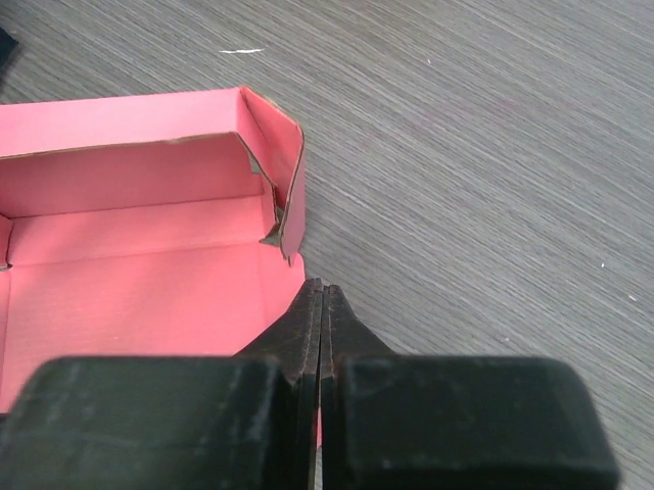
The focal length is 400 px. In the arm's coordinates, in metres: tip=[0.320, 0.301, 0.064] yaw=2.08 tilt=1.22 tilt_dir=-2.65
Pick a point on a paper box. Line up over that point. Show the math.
Paper box: pixel (153, 208)
Going straight down, the gripper lands at: (316, 314)
Offset right in the picture: about -0.082 m
Offset up in the picture: about 0.049 m
Picture right, in the arm's axes = (cos(yaw), sin(yaw)) = (cos(2.08), sin(2.08)) = (-0.487, 0.873)
Picture up, in the arm's axes = (-sin(yaw), cos(yaw)) = (-0.873, -0.487)
Move = offset right * picture right + offset up * picture up = -0.082 * (-0.487, 0.873) + 0.049 * (-0.873, -0.487) = (-0.003, -0.095) m
Goal = tip + move = (0.320, 0.301) + (-0.003, -0.095) = (0.317, 0.206) m
Distance to move = sqrt((-0.003)^2 + (-0.095)^2) = 0.095 m
Already lined up (within 0.02 m)? 0.095 >= 0.02, so no
